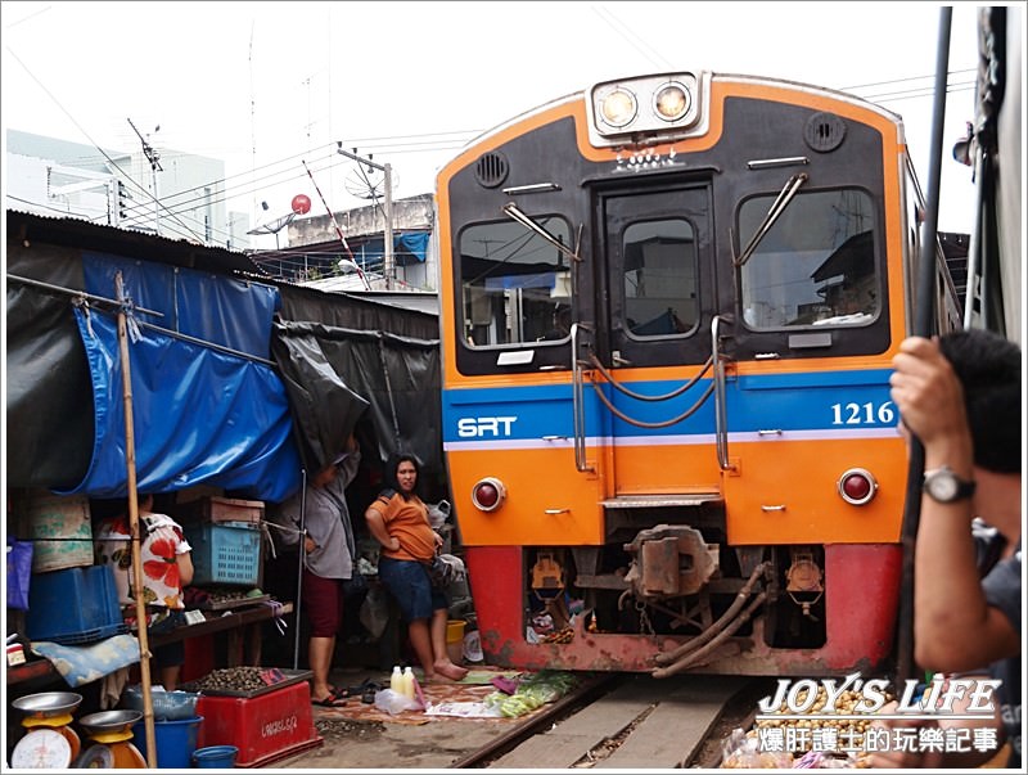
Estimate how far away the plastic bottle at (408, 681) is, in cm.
731.2
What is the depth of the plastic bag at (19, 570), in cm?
542.6
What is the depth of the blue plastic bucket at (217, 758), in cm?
581.2
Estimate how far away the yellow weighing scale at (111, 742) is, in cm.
545.7
